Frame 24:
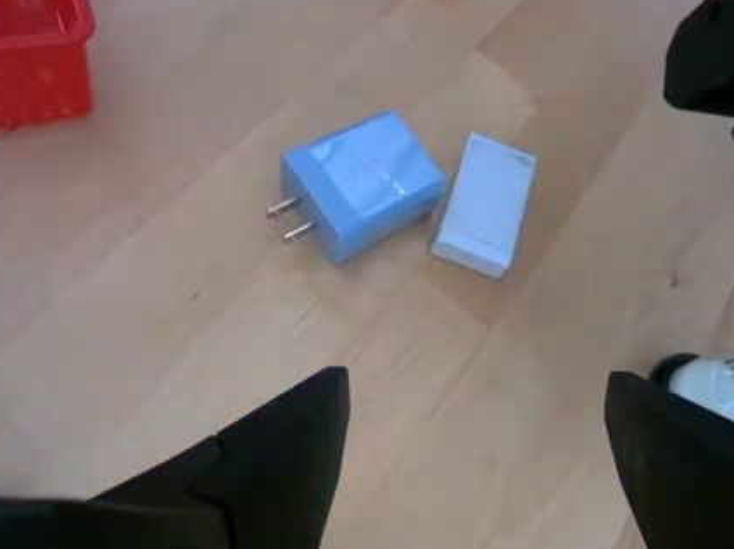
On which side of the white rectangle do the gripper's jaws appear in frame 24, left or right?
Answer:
left
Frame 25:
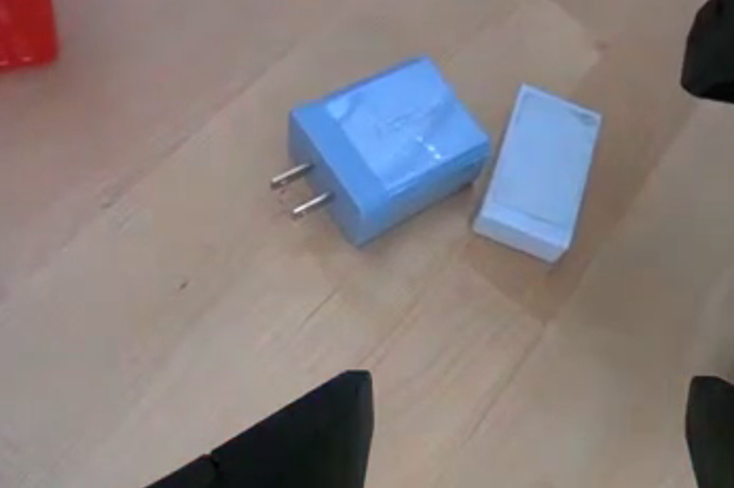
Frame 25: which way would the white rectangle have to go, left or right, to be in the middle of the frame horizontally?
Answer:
left
